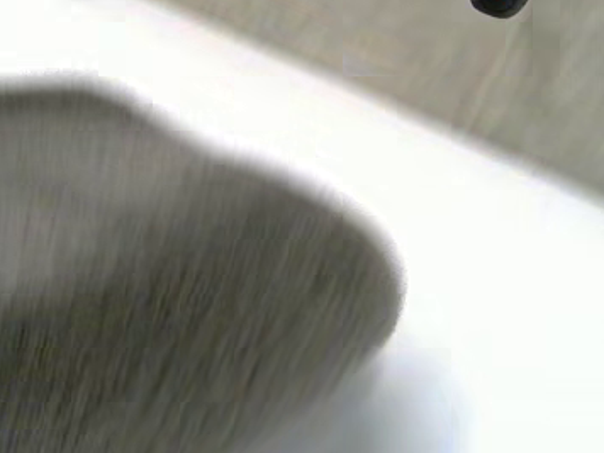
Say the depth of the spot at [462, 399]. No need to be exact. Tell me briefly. The spot at [462, 399] is at a depth of 31cm.
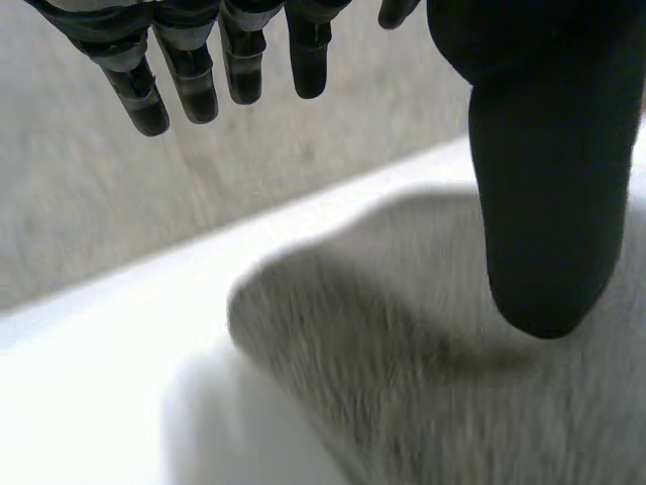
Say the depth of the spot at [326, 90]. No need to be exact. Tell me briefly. The spot at [326, 90] is at a depth of 68cm.
